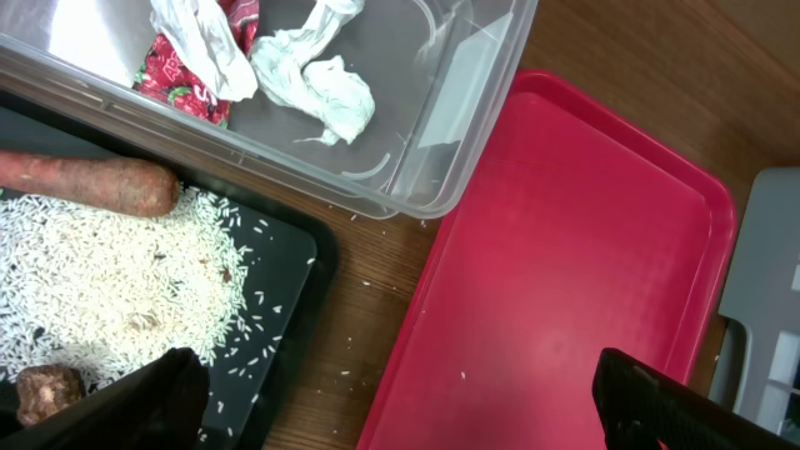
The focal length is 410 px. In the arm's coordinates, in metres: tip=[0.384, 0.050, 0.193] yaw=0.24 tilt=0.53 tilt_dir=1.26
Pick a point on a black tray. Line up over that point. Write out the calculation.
Black tray: pixel (38, 130)
Where the gripper would land: (315, 269)
Offset right in the picture ≈ -0.162 m
Offset up in the picture ≈ 0.085 m
Picture right, in the arm's axes = (cos(yaw), sin(yaw)) = (cos(0.24), sin(0.24)) = (0.971, 0.238)
Picture up, in the arm's axes = (-sin(yaw), cos(yaw)) = (-0.238, 0.971)
Move = offset right · picture right + offset up · picture up = -0.162 · (0.971, 0.238) + 0.085 · (-0.238, 0.971) = (-0.178, 0.044) m
Goal = tip + move = (0.384, 0.050) + (-0.178, 0.044) = (0.206, 0.094) m
Length of the move = √((-0.178)² + 0.044²) = 0.183 m
Already lined up (within 0.02 m)? 0.183 ≥ 0.02, so no
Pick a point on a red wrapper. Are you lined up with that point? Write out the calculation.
Red wrapper: pixel (168, 81)
Where the gripper would land: (315, 269)
Offset right in the picture ≈ -0.092 m
Offset up in the picture ≈ 0.117 m
Picture right, in the arm's axes = (cos(yaw), sin(yaw)) = (cos(0.24), sin(0.24)) = (0.971, 0.238)
Picture up, in the arm's axes = (-sin(yaw), cos(yaw)) = (-0.238, 0.971)
Move = offset right · picture right + offset up · picture up = -0.092 · (0.971, 0.238) + 0.117 · (-0.238, 0.971) = (-0.117, 0.092) m
Goal = tip + move = (0.384, 0.050) + (-0.117, 0.092) = (0.267, 0.142) m
Length of the move = √((-0.117)² + 0.092²) = 0.149 m
Lined up (within 0.02 m)? 0.149 ≥ 0.02, so no
